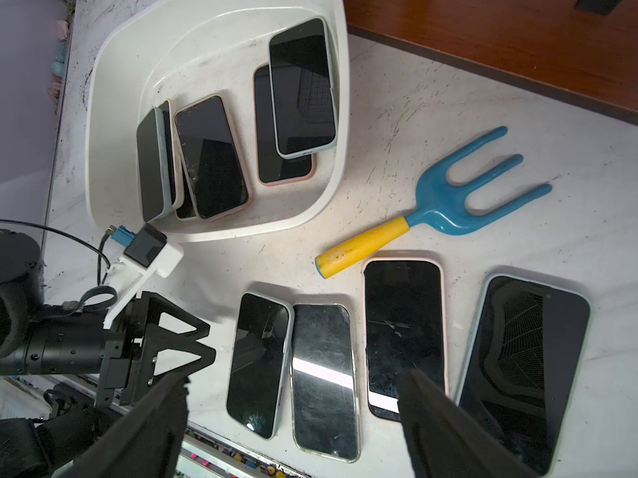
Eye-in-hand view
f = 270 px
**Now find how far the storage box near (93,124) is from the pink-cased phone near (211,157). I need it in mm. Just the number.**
170

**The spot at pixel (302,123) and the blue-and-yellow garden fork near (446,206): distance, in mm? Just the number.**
179

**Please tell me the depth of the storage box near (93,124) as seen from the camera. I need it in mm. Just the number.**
335

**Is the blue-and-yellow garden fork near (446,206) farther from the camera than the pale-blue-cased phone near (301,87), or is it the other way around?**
pale-blue-cased phone

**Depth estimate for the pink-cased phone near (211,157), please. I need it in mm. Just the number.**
349

